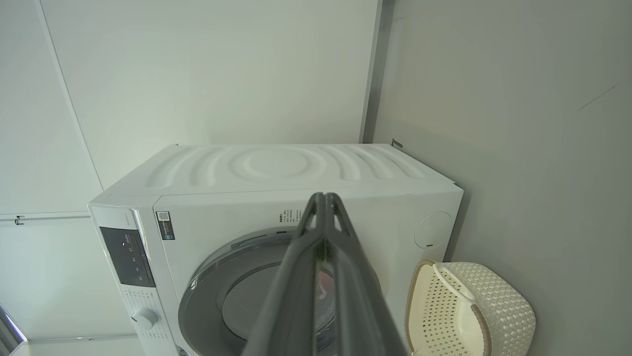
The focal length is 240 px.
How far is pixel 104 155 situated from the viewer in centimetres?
71.8

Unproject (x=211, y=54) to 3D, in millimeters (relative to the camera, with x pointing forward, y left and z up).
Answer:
(681, 290, 342)

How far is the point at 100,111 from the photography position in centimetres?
67.0

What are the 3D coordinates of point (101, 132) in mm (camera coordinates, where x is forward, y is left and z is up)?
(692, 621, 127)

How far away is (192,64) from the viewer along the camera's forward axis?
678 millimetres

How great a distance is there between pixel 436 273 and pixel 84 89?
968mm

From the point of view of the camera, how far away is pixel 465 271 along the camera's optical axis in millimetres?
430

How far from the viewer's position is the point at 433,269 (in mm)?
463

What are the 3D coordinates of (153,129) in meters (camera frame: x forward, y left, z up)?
(0.723, 0.482, 0.138)

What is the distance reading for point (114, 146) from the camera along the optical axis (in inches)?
27.94

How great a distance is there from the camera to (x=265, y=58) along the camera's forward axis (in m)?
0.713

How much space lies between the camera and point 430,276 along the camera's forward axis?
0.474 meters

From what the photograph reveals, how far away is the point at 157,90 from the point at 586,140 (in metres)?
0.902

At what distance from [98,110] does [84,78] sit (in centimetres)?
8.7

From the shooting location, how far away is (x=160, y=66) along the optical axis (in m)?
0.666
